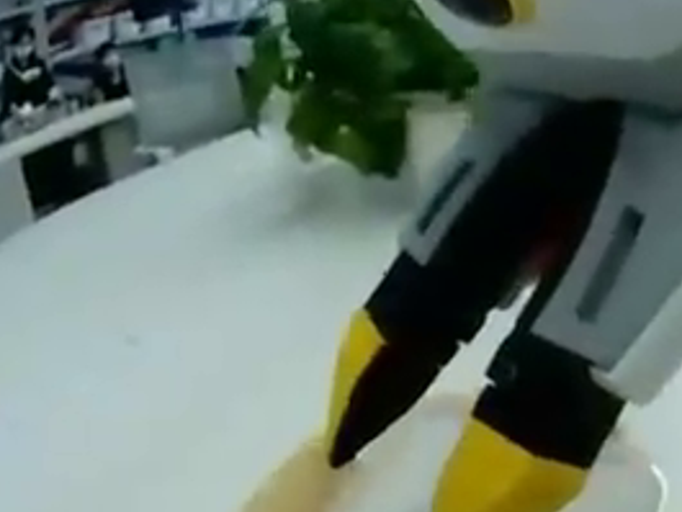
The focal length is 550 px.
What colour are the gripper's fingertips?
The fingertips are yellow and black.
what is distance between the large white table near [32, 487] and the leafy green plant near [353, 63]
(in centimeters) Roughly is fine.
Looks like 45 cm.
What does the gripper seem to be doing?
It seems to be reaching toward a pale, rounded object on the table.
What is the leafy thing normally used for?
Decorating a room
